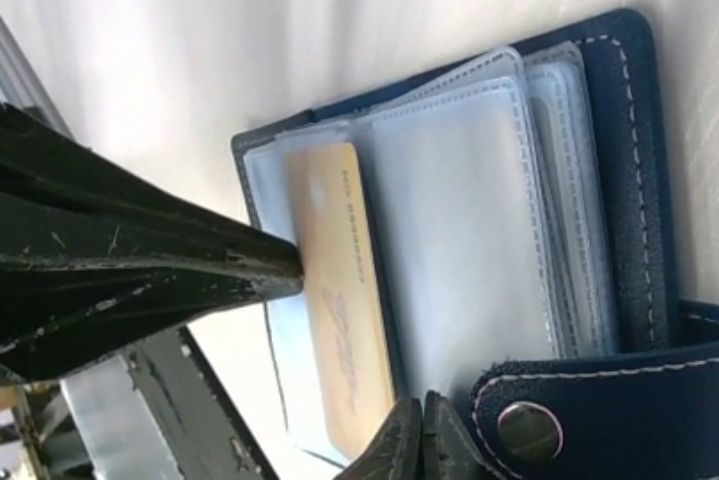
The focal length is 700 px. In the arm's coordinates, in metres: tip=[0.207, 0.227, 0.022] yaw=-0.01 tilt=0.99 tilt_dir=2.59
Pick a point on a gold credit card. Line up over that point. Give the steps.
Gold credit card: at (325, 185)
Spot straight below the gripper: (472, 392)
Error right in the image ≈ -0.046 m
Error up in the image ≈ 0.039 m
Image right, in the arm's axes = (cos(yaw), sin(yaw)) = (cos(-0.01), sin(-0.01)) = (1.000, -0.010)
Image up, in the arm's axes = (-sin(yaw), cos(yaw)) = (0.010, 1.000)
Move = error right · image right + error up · image up = -0.046 · (1.000, -0.010) + 0.039 · (0.010, 1.000) = (-0.046, 0.039) m
Goal = tip + move = (0.207, 0.227) + (-0.046, 0.039) = (0.161, 0.266) m
Length of the move = √((-0.046)² + 0.039²) = 0.060 m
Lined up before the move (within 0.02 m)? 0.060 ≥ 0.02, so no
